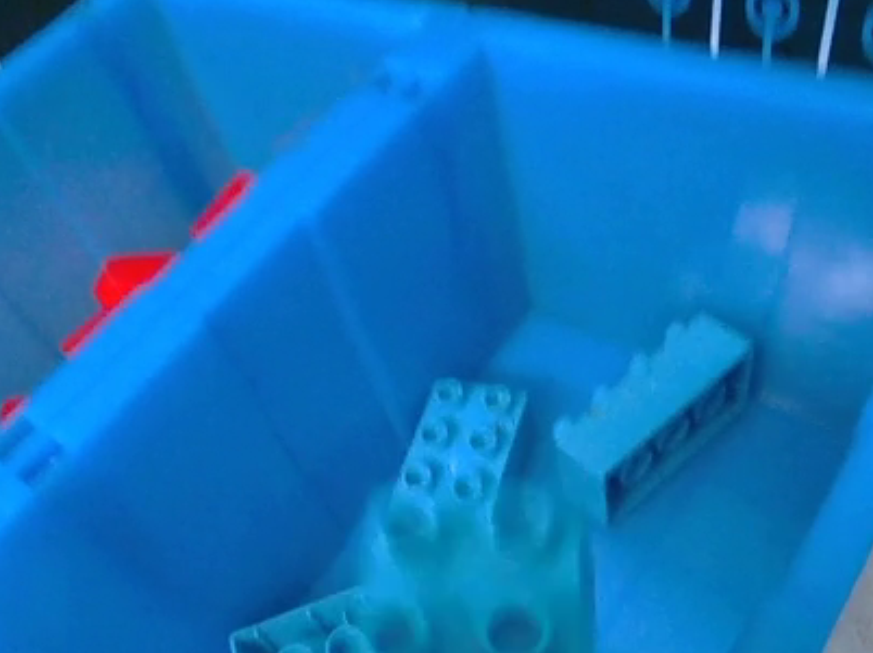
how long is the thing, the light blue lego located at (643, 424)
Answer in centimetres. Digits only.
7
Find the distance between the blue bin located at (494, 196) and the camera. Answer in centimetres. Digits only.
26
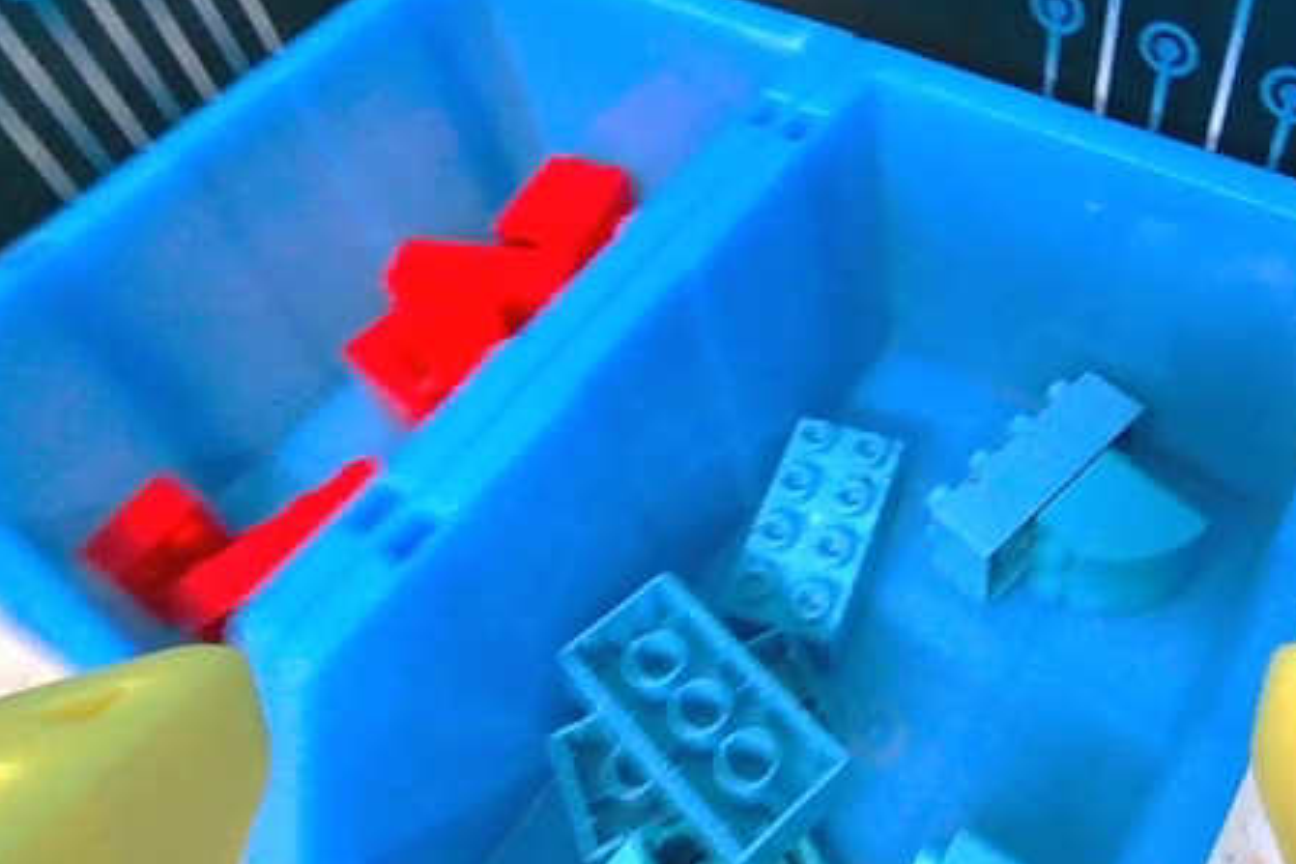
Find the distance between the blue brick located at (984, 517) and the camera. Answer in centimetres. Digits only.
29
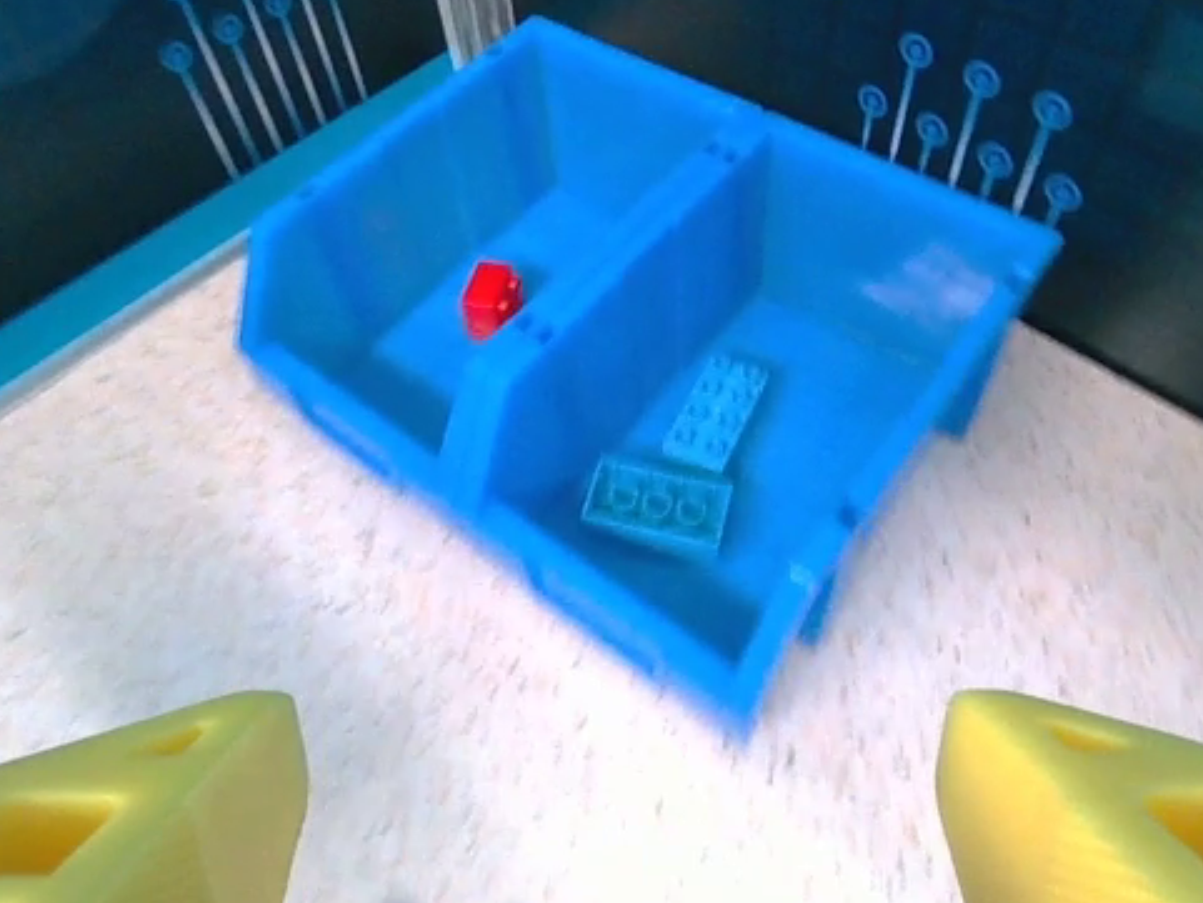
Find the distance between the light blue lego located at (649, 504) and the camera. Answer in centimetres. Digits only.
45
